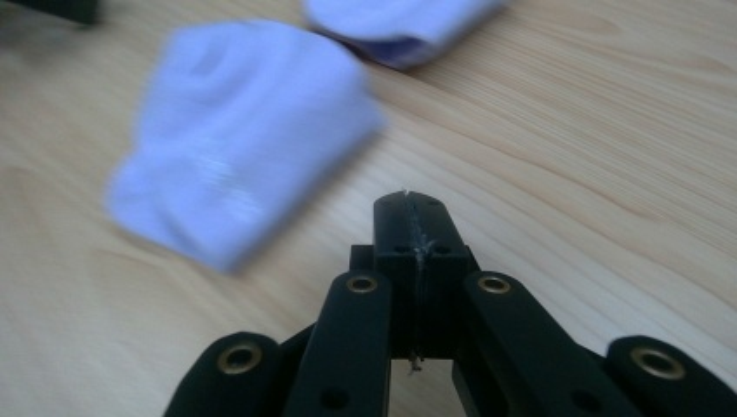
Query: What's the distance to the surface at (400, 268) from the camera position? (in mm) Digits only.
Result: 77
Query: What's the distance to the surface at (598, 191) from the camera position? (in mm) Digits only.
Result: 139
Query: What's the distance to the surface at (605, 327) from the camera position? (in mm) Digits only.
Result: 116
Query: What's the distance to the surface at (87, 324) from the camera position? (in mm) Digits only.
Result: 120
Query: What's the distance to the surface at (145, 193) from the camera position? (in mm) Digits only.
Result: 139
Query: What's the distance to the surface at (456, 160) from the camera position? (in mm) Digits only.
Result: 147
